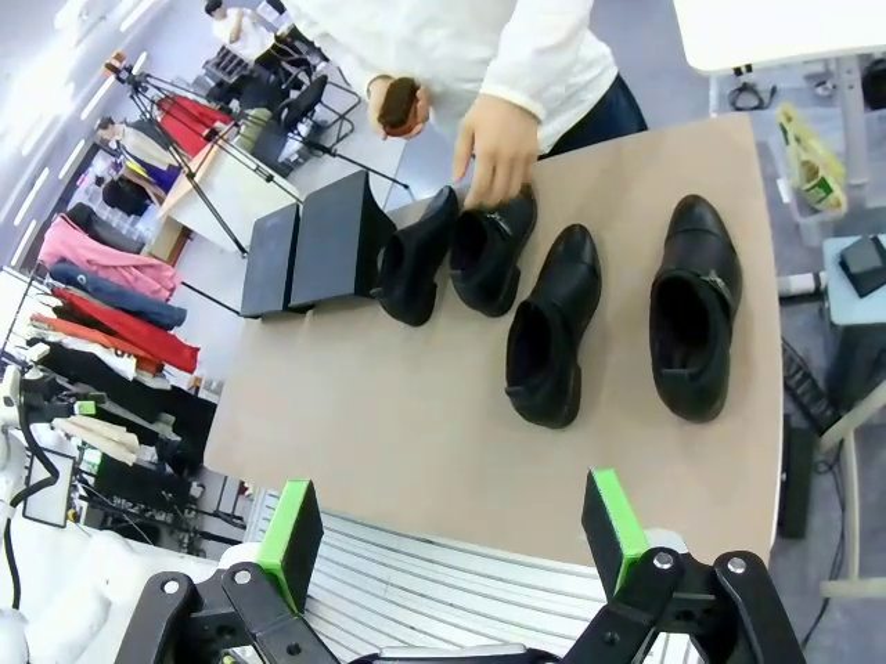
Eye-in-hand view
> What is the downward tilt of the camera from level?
42 degrees.
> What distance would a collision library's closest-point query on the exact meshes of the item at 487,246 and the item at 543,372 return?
7.0 cm.
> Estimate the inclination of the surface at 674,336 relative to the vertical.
48 degrees.
